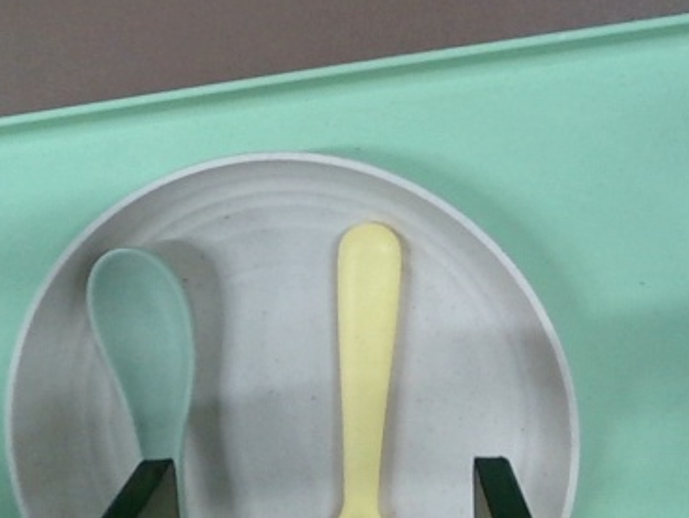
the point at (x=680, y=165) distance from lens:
24.7 centimetres
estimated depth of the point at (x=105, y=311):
25.8 centimetres
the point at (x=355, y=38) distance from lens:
25.7 centimetres
